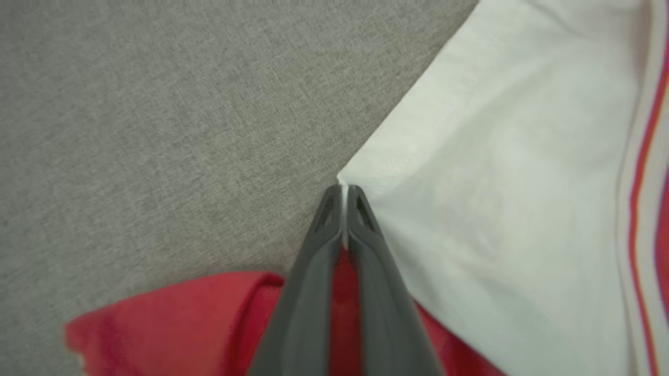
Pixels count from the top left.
how far apart the spot at x=410, y=86 and the white hem at x=411, y=129 ~18 mm
Please tell me the depth of the white hem at x=411, y=129 as seen from the camera. The white hem at x=411, y=129 sits about 101 mm away.
Is the spot at x=362, y=98 less than 50 mm from the camera? (yes/no) No
What is the depth value of the spot at x=255, y=167? 98 mm or so.
Find out if the spot at x=410, y=86 is farther than 200 mm from the camera
(yes/no) No
In this picture, how far from the camera is the spot at x=268, y=114? Around 101 mm.
Please report the distance between the lens and the spot at x=394, y=240. Roughly 93 mm from the viewpoint.
